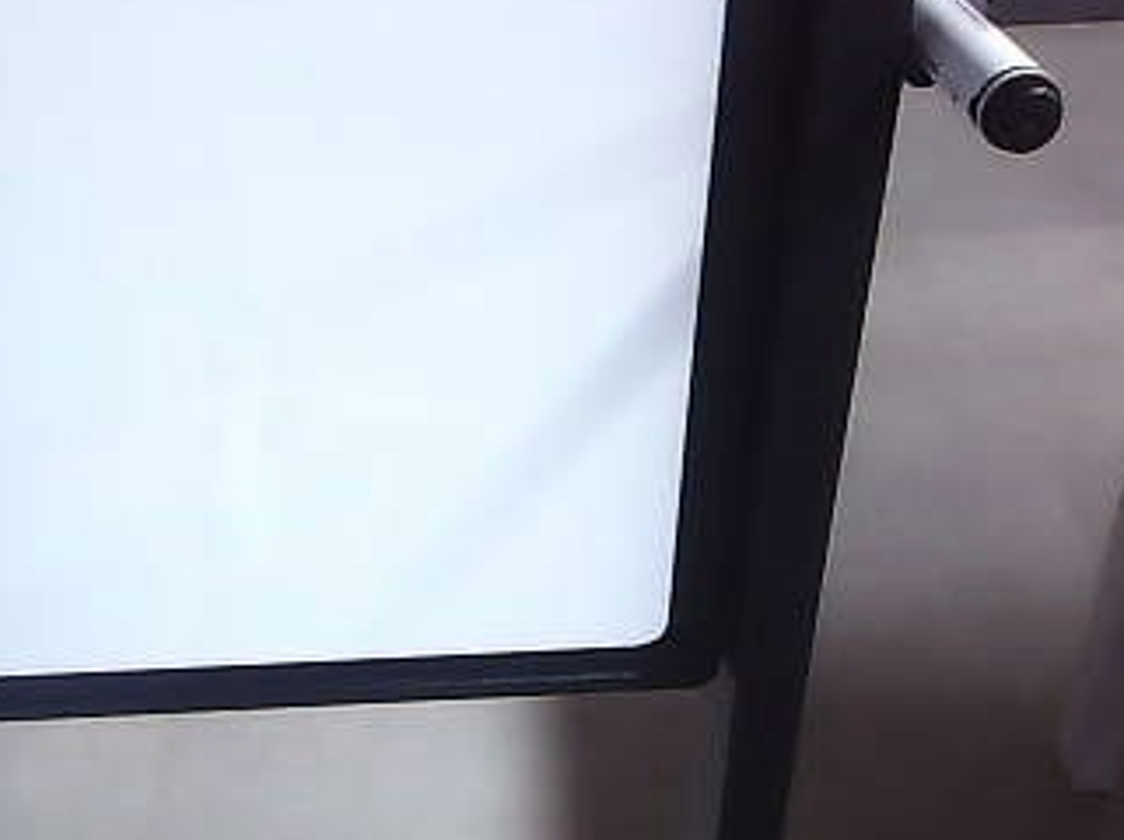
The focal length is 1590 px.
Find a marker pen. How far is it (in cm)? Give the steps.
Pixel: (982, 71)
Opposite edges: (915, 9), (1053, 139)
Apparent span = sqrt((1053 - 915)^2 + (139 - 9)^2) = 190 px
Physical span: about 4.2 cm
Distance from the camera = focal length * physical span / apparent span = 1590 * 4.2 / 190 = 35.1 cm
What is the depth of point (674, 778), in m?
1.447
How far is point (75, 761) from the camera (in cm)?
151.7
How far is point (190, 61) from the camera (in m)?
0.359
